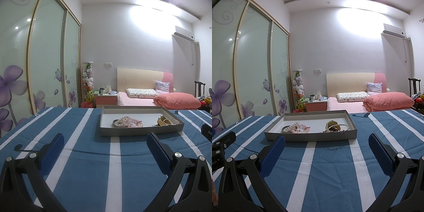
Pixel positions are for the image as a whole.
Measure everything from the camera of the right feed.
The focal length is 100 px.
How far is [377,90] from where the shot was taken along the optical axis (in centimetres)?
198.1

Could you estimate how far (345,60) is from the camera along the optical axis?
2112 millimetres

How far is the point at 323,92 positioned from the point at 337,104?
70.4 cm

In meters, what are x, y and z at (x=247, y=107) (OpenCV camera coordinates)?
(-0.880, 0.013, 1.017)

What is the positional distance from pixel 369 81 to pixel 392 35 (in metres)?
1.706

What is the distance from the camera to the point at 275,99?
171.3 cm

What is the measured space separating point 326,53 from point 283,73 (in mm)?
1091

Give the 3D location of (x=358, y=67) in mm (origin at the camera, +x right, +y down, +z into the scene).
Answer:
(934, -901, 2115)

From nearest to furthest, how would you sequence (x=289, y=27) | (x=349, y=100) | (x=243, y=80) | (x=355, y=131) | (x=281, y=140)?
(x=281, y=140)
(x=355, y=131)
(x=243, y=80)
(x=349, y=100)
(x=289, y=27)

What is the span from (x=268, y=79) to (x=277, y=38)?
949 mm

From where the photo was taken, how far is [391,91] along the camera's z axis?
2107 millimetres

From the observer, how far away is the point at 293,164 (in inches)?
8.59

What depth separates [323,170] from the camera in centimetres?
19.5

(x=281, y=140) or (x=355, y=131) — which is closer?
(x=281, y=140)

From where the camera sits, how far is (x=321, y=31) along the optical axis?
78.41 inches

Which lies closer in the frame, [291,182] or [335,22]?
[291,182]

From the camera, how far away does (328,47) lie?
2082 mm
